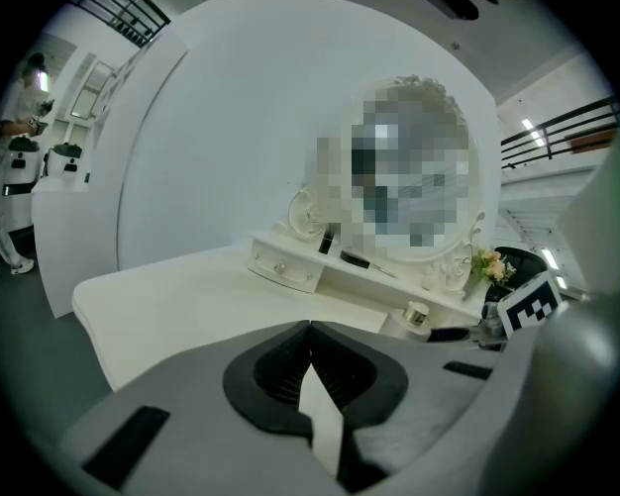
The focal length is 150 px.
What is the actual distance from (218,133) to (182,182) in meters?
0.248

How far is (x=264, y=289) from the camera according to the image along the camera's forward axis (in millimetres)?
297

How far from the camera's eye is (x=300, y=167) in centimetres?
41.6

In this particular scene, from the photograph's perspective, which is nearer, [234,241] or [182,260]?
[182,260]

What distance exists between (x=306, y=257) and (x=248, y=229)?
26.7cm

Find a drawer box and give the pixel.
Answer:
(282,265)

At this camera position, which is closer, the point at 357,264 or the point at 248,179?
the point at 357,264

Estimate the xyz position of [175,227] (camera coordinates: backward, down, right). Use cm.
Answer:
(-51.8, -9.1, -57.9)

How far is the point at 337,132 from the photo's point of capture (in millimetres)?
372

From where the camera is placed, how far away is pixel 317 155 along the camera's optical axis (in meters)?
0.395

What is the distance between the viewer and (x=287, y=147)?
0.413 metres

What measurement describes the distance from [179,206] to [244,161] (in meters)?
0.348

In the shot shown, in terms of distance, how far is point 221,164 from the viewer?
0.449 metres

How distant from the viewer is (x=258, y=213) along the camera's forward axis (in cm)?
45.7

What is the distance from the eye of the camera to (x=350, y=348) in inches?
2.53

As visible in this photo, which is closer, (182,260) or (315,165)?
(182,260)

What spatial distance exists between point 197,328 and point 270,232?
307mm

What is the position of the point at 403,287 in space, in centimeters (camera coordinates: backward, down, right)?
(-31.8, 9.5, 22.4)
